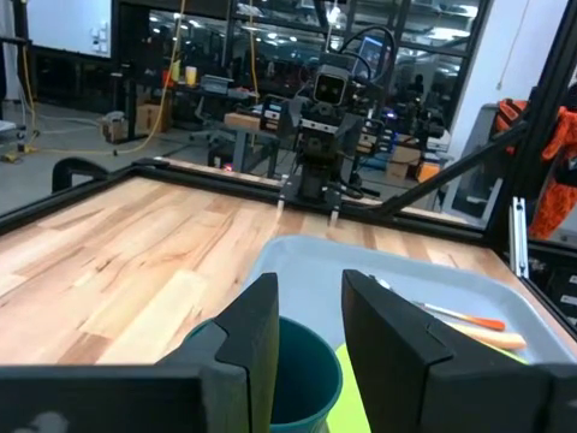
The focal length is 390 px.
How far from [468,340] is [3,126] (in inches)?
162.13

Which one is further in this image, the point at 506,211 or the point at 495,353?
the point at 506,211

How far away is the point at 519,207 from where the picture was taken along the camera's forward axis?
0.72 m

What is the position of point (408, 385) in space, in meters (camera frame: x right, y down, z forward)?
(0.020, 0.028, 0.066)

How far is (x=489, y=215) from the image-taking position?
2.503 feet

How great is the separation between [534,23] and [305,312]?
4.68 m

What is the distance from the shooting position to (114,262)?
46.5 centimetres

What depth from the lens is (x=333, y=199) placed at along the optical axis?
78.4 centimetres

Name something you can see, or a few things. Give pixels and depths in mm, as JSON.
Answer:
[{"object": "cup", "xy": [305, 373], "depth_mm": 221}]

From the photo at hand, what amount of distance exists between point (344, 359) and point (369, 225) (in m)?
0.46

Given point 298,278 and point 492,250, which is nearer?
point 298,278

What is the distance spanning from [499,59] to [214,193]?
4.30 meters

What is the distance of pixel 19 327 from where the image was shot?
0.33 meters

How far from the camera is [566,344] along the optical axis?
47.4 centimetres

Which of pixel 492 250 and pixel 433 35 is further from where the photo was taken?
pixel 433 35

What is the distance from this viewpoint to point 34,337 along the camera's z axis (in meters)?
0.32

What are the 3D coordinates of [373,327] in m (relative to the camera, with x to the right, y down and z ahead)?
(0.017, 0.023, 0.081)

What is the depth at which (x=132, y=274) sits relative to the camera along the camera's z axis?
1.475ft
